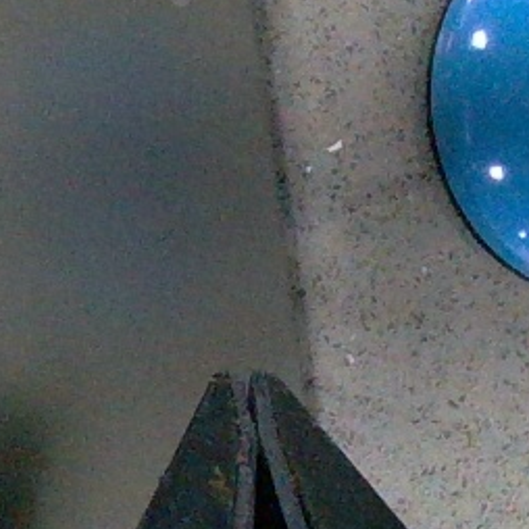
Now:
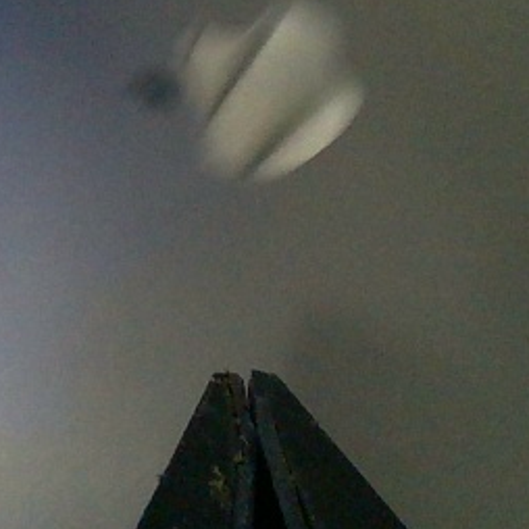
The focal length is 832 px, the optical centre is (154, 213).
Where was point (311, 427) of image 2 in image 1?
on the gripper
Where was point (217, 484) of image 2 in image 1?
on the gripper
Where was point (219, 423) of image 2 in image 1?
on the gripper
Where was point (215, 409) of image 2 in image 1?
on the gripper
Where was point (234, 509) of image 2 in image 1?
on the gripper
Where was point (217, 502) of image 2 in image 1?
on the gripper
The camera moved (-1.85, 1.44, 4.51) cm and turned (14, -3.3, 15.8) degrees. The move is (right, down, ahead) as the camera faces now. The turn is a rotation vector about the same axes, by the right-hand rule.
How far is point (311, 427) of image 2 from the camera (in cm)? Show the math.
Same point in image 1: it moves with the camera, so can't triangulate
Estimated depth: about 8.8 cm
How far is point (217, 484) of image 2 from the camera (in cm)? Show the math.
Same point in image 1: it moves with the camera, so can't triangulate
Estimated depth: about 7.8 cm
